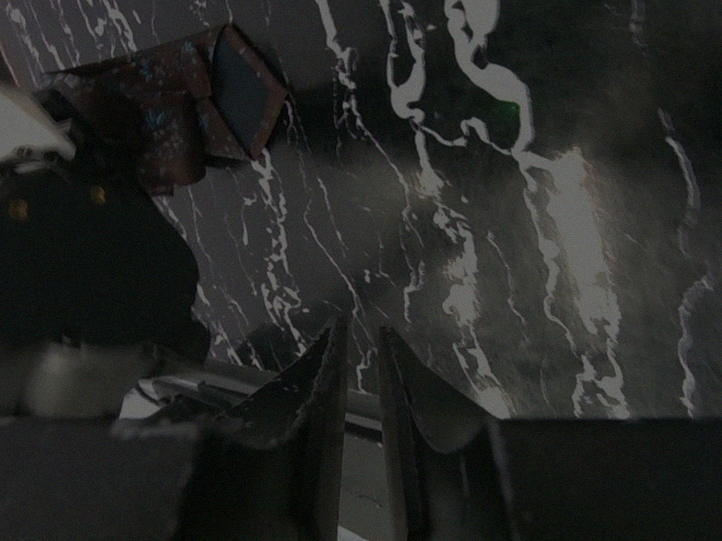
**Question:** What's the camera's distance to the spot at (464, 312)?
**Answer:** 25.7 centimetres

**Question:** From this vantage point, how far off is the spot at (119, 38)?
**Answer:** 36.9 centimetres

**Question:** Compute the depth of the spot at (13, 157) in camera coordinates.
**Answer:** 19.5 centimetres

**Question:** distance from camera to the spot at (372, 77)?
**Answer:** 23.3 centimetres

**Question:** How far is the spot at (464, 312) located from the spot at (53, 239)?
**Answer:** 19.0 centimetres

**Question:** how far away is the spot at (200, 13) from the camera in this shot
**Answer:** 29.5 centimetres

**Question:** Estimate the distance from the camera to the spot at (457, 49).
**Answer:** 20.0 centimetres

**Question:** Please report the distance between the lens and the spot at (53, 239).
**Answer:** 12.1 centimetres

